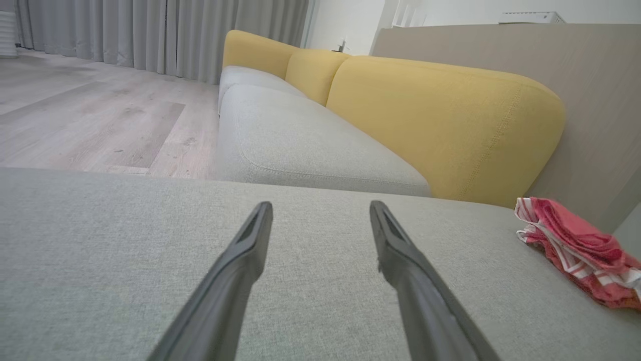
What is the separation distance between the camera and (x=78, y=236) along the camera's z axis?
7.18 inches

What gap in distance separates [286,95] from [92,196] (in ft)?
3.70

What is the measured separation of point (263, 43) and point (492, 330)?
274.0 centimetres

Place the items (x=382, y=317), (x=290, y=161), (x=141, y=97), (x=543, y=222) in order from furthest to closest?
(x=141, y=97) → (x=290, y=161) → (x=543, y=222) → (x=382, y=317)

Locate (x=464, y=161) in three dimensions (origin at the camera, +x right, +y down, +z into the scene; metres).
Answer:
(0.403, -0.082, 0.677)

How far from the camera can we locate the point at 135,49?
2666 mm

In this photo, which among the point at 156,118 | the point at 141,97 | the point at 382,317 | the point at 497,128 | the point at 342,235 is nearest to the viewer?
the point at 382,317

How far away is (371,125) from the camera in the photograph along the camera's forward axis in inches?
42.61

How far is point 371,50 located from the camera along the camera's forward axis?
168.2 centimetres

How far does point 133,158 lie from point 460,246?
121.9 cm

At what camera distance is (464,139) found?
676mm

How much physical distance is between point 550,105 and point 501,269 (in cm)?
60.7

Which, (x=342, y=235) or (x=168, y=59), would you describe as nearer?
(x=342, y=235)

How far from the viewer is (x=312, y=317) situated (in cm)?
17.0

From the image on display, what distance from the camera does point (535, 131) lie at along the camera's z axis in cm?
62.4

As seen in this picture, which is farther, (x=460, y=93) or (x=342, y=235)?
(x=460, y=93)

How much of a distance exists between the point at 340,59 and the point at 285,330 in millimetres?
1622

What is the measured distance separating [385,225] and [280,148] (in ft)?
1.63

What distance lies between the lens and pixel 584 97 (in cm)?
66.3

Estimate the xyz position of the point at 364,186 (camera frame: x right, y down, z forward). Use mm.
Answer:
(105, -10, 584)

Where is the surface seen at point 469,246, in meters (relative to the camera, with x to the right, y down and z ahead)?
(0.195, 0.073, 0.315)

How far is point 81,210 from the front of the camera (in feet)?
0.69

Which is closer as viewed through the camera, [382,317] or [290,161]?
[382,317]
